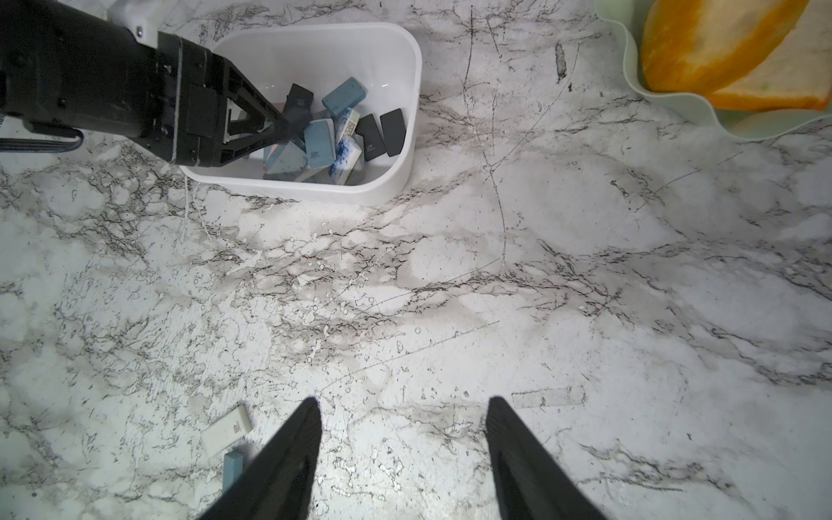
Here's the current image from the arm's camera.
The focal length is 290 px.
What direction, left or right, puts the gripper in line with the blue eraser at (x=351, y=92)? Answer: Left.
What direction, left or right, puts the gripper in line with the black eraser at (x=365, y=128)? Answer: Left.
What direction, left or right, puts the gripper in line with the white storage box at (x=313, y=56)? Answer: Left.
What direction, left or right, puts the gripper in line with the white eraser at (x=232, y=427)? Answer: Left.
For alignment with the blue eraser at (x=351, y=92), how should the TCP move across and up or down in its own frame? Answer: Left 65 mm, then up 91 mm.
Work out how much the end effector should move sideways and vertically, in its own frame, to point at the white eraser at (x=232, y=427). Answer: Left 169 mm, then down 180 mm.
